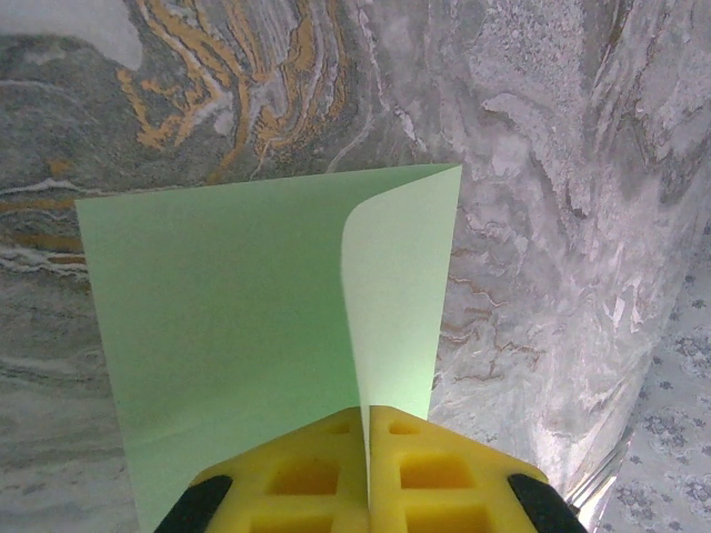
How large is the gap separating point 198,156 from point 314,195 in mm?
28

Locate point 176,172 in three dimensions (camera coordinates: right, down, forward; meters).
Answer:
(-0.033, -0.017, 0.078)

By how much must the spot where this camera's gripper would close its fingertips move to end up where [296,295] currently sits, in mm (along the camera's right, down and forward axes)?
(-17, -28, 12)

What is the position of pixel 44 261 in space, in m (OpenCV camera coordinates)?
(-0.050, -0.001, 0.069)

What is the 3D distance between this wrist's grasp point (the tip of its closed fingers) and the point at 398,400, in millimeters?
61

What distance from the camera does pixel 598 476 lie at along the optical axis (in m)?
0.51

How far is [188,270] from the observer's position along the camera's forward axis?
85 millimetres

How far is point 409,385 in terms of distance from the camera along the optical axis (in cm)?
15.4

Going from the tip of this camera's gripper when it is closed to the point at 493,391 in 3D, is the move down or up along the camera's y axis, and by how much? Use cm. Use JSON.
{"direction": "down", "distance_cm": 2.5}

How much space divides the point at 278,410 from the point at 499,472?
65 mm

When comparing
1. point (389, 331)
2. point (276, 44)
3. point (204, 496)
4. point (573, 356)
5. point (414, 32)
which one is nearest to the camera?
point (204, 496)

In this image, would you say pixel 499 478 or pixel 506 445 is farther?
pixel 506 445

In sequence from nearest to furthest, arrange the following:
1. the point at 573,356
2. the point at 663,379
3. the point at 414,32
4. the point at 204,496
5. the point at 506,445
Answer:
the point at 204,496, the point at 414,32, the point at 506,445, the point at 573,356, the point at 663,379

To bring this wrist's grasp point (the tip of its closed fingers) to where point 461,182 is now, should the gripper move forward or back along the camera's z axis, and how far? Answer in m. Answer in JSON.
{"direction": "forward", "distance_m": 0.046}

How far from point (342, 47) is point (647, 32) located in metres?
0.18

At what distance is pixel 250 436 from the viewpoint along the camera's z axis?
0.359 feet

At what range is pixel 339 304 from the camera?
11.5cm

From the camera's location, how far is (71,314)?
74 mm

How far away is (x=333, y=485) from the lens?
71mm

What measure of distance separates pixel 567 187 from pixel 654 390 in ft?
1.74

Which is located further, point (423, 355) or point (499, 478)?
point (423, 355)

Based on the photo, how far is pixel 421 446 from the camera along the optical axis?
0.235 ft

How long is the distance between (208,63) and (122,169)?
0.078ft

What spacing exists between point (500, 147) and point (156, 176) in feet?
0.37

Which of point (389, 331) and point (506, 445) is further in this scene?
point (506, 445)

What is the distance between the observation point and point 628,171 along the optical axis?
24.4 centimetres

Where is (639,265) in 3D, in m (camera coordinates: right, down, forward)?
(0.211, -0.001, 0.327)
